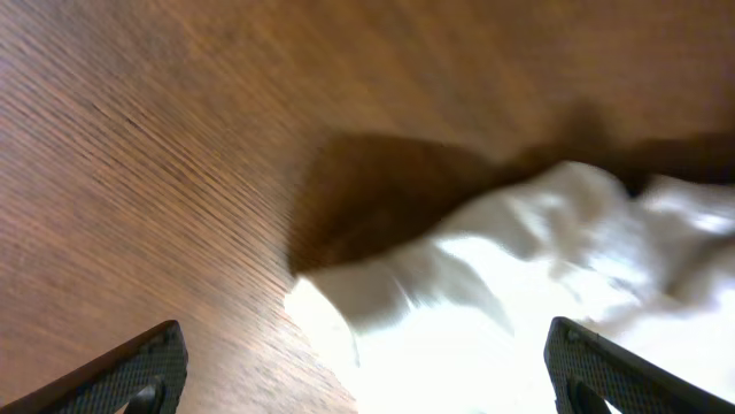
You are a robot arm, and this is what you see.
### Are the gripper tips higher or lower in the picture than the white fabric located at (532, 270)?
Lower.

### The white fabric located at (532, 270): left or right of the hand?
Right.

